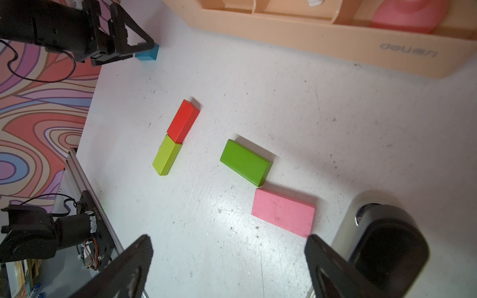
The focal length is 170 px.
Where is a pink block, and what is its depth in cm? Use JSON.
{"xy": [287, 212], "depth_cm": 16.8}
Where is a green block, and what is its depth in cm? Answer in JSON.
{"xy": [239, 158], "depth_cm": 20.2}
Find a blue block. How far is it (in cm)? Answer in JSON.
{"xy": [148, 55], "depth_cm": 32.9}
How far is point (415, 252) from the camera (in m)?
0.089
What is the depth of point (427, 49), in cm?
10.9
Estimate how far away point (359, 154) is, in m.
0.154
